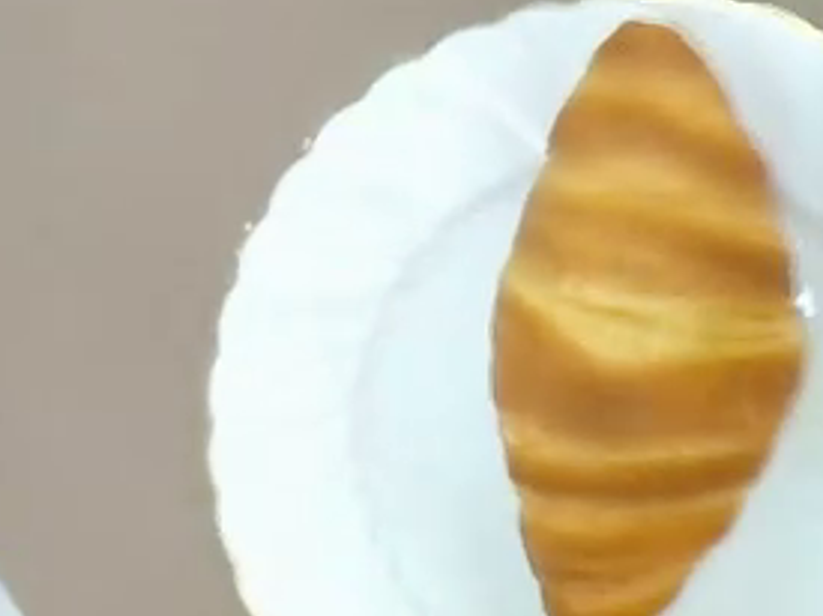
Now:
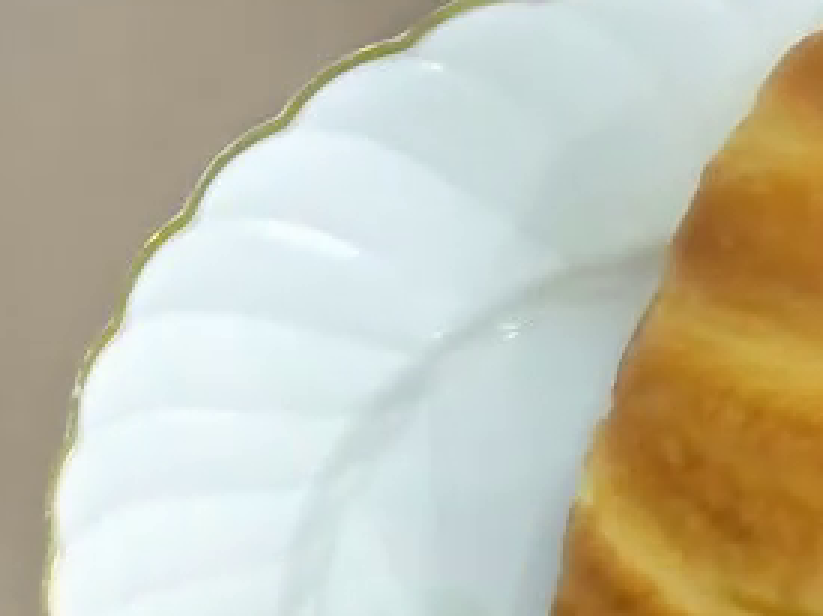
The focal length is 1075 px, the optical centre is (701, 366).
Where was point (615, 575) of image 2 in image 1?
[504, 294]
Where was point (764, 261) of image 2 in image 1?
[577, 136]
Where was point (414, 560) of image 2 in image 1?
[420, 346]
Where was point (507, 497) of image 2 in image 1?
[474, 306]
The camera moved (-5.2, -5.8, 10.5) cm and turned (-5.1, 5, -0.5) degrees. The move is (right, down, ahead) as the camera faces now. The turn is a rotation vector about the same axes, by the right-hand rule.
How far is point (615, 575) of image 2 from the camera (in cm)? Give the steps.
Same point in image 1: (504, 294)
Lens distortion: small
Without the rotation = (504, 294) rotated by (5.1, -5, 0.5) degrees = (404, 192)
Shift in y = 192 - 575 = -383 px
Pixels from centre = 192 - 366 = -174 px
Depth = (focal length * move down - pixels from centre * move ahead) / shift = (1075 * (-5.8) - (-174) * 10.5) / (-383) = (-6235 - (-1827)) / (-383) = -4408 / (-383) = 11.5 cm
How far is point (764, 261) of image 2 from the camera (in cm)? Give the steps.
Same point in image 1: (577, 136)
Lens distortion: small
Without the rotation = (577, 136) rotated by (5.1, -5, 0.5) degrees = (479, 28)
Shift in x = 479 - 764 = -285 px
Pixels from centre = 479 - 701 = -222 px
Depth = (focal length * move right - pixels from centre * move ahead) / shift = (1075 * (-5.2) - (-222) * 10.5) / (-285) = (-5590 - (-2331)) / (-285) = -3259 / (-285) = 11.4 cm
